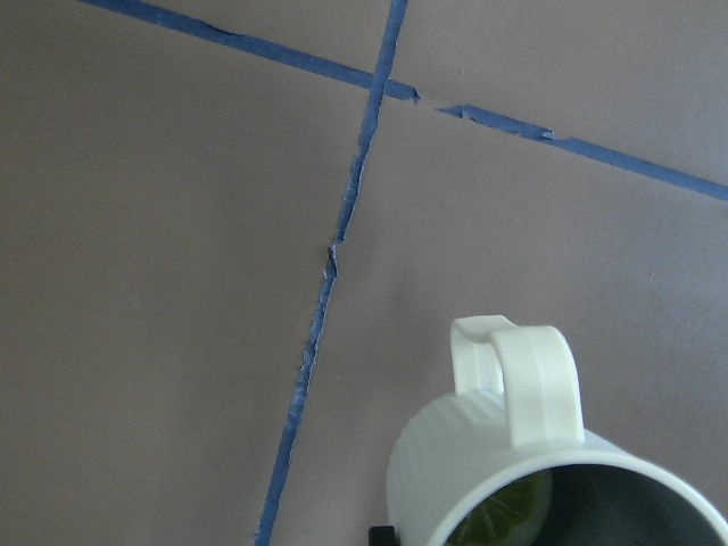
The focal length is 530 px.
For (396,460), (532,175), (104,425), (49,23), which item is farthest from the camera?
(532,175)

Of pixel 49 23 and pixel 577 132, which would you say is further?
pixel 577 132

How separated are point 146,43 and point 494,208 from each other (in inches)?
9.40

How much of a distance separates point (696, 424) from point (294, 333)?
330 mm

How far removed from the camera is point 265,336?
34.3 cm

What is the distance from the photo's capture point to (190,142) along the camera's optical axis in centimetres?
31.8

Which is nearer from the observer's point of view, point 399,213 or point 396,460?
point 396,460

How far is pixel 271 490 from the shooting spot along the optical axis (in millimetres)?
359

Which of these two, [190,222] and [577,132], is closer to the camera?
[190,222]

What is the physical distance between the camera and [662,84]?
1.221ft

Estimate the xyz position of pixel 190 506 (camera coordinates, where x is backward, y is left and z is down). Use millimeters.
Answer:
(-350, 115, 153)

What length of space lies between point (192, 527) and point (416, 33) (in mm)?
353

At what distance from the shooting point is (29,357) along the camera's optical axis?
1.041ft

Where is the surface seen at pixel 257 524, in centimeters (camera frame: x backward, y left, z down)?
(-36.1, 7.3, 17.0)

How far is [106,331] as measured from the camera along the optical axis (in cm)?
32.4

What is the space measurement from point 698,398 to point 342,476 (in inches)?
11.31

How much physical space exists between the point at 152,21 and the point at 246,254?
14.5cm

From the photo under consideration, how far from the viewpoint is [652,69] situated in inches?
14.52

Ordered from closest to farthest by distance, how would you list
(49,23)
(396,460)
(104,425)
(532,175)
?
1. (396,460)
2. (49,23)
3. (104,425)
4. (532,175)

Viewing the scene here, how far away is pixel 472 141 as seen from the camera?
0.351 meters

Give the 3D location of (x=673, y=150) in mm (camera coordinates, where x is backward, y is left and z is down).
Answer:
(-381, -223, -91)

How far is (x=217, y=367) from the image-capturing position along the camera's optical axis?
34.0cm

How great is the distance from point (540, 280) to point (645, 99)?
14.7 cm
